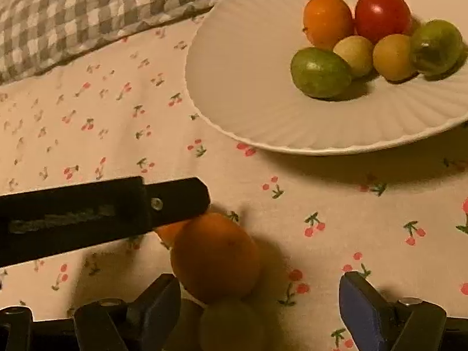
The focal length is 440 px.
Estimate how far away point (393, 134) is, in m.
0.17
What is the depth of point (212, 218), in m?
0.19
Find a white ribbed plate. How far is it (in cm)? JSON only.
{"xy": [238, 80], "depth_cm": 25.5}
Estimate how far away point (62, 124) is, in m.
0.36
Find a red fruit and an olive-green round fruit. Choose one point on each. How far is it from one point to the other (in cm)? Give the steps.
Red fruit: pixel (381, 12), depth: about 23.4 cm
Olive-green round fruit: pixel (319, 73), depth: about 22.5 cm
Gap in the image plane: about 5.6 cm
Depth gap = 23.4 - 22.5 = 0.9 cm
Distance = sqrt(gap in the image plane^2 + depth gap^2) = sqrt(5.6^2 + 0.9^2) = 5.7 cm
